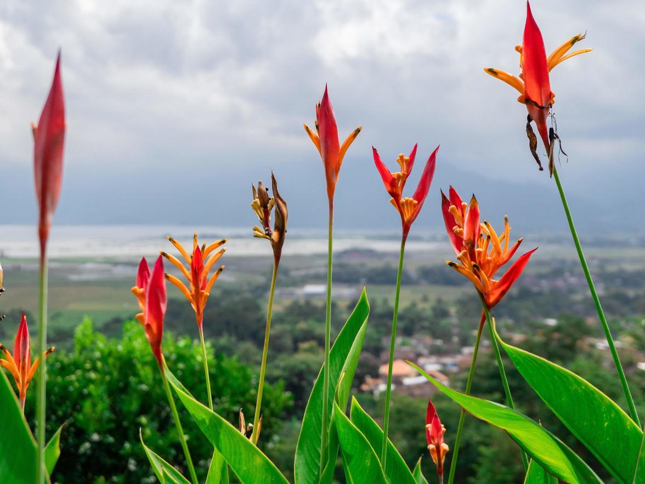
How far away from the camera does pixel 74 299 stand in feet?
21.2

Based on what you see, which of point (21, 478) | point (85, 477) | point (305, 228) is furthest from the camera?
point (305, 228)

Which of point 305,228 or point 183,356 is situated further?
point 305,228

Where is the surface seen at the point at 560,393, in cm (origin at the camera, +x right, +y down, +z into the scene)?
(27, 17, 59)

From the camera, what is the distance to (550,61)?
60 cm

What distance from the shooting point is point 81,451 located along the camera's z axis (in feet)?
7.59

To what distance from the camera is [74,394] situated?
2342 mm

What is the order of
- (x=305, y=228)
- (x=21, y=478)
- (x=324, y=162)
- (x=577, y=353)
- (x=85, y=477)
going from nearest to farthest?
(x=21, y=478), (x=324, y=162), (x=85, y=477), (x=577, y=353), (x=305, y=228)

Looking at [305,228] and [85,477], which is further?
[305,228]

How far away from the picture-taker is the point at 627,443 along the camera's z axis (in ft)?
1.96

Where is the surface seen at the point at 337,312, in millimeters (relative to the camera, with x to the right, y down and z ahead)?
(323, 1537, 11395)

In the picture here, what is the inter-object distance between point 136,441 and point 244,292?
27.3 feet

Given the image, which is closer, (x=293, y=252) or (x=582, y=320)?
(x=582, y=320)

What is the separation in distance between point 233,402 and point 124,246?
10.1 metres

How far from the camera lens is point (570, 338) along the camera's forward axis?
711 cm

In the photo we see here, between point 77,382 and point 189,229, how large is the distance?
17.8m

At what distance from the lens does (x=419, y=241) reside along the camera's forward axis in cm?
2868

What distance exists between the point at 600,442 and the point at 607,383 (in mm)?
6193

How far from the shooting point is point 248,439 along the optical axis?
59 centimetres

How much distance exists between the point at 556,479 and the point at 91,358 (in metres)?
2.45

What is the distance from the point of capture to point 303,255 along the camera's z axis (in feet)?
55.8

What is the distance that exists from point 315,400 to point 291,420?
4.96 m

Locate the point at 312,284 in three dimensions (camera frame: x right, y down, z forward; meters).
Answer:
(-0.26, 1.10, 13.51)
